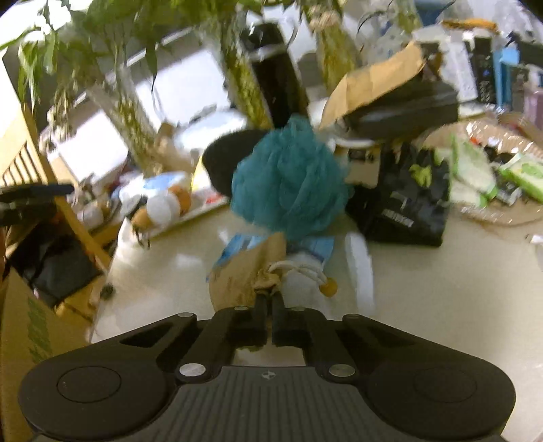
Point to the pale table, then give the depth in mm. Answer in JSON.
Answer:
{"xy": [441, 289], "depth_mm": 185}

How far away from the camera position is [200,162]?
17.86 inches

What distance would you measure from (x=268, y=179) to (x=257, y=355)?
0.159 metres

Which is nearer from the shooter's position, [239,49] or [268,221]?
[268,221]

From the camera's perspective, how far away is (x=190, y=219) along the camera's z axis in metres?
0.401

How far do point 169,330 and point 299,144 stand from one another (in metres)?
0.194

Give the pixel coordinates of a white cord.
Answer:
(298,269)

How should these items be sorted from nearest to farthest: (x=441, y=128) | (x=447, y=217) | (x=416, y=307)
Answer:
(x=416, y=307)
(x=447, y=217)
(x=441, y=128)

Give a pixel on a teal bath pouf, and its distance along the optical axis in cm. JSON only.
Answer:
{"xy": [288, 180], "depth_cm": 21.8}

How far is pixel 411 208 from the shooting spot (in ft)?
0.756

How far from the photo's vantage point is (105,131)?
883mm

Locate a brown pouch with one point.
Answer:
(238,271)

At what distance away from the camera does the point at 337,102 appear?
1.124ft

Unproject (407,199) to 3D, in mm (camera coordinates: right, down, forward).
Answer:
(150, -40, 243)

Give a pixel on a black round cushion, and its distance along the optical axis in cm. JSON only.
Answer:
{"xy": [224, 163], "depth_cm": 35.1}

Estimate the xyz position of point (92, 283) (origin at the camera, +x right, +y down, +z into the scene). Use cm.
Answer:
(-46.1, 12.5, 54.6)

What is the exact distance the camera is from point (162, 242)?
0.387m

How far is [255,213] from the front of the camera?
0.250m

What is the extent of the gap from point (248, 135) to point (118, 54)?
1.129ft

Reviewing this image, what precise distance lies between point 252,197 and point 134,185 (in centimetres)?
41.6

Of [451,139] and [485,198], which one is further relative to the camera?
[451,139]

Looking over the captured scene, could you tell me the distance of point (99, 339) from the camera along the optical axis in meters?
0.287

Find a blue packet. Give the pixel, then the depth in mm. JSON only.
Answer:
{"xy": [318, 247], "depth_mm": 258}
